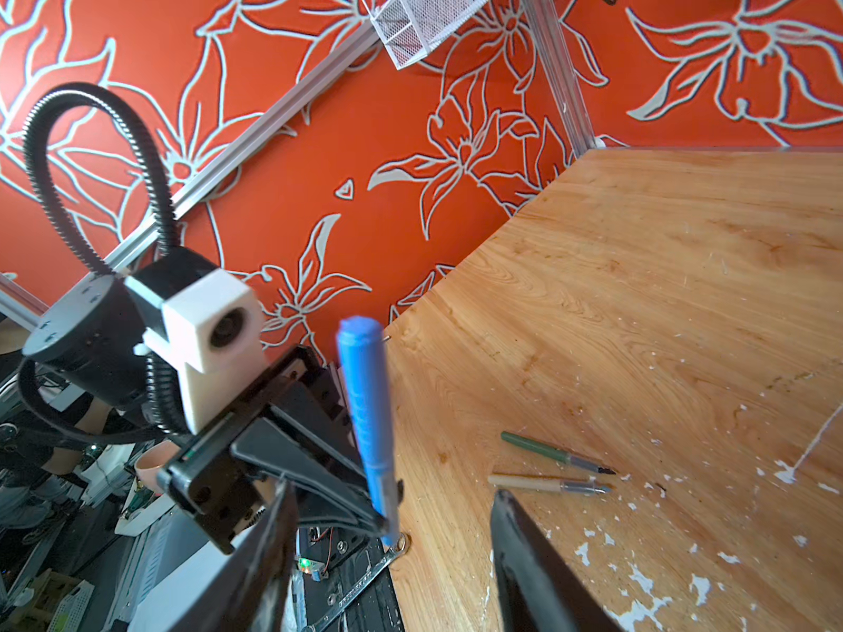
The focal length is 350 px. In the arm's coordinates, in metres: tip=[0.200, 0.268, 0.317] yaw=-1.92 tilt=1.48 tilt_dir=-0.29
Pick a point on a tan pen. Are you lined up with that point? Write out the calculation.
Tan pen: pixel (540, 483)
Where the gripper would land if lowered straight down: below the picture
Offset right in the picture ≈ -0.011 m
Offset up in the picture ≈ 0.163 m
Picture right, in the arm's axes = (cos(yaw), sin(yaw)) = (cos(-1.92), sin(-1.92)) = (-0.342, -0.940)
Picture up, in the arm's axes = (-sin(yaw), cos(yaw)) = (0.940, -0.342)
Move = offset right × picture right + offset up × picture up = -0.011 × (-0.342, -0.940) + 0.163 × (0.940, -0.342) = (0.157, -0.045) m
Goal = tip + move = (0.200, 0.268) + (0.157, -0.045) = (0.357, 0.223) m
Distance to move = √(0.157² + (-0.045)²) = 0.163 m
Lined up (within 0.02 m)? 0.163 ≥ 0.02, so no
